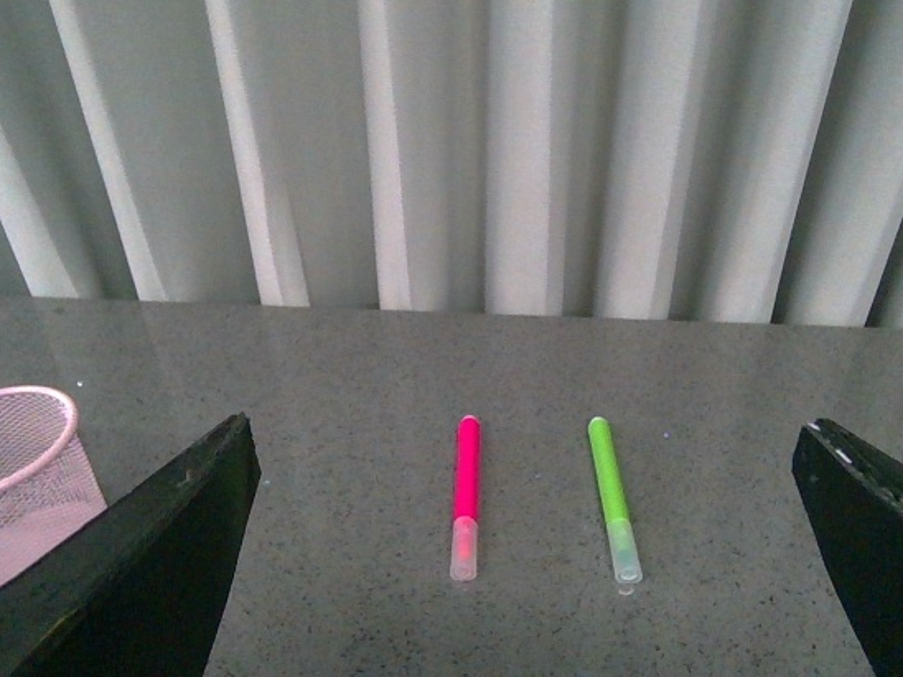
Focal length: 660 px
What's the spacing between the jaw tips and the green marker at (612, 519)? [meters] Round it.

0.34 meters

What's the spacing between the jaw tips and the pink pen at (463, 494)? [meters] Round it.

0.34 meters

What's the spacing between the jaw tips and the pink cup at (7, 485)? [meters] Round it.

0.30 meters

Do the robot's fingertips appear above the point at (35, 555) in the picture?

yes

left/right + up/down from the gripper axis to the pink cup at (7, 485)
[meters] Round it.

0.22 meters to the left, then 0.16 meters down

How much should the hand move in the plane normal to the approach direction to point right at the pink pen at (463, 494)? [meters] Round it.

0.01 meters to the left, then 0.26 meters down

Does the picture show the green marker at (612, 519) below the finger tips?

yes

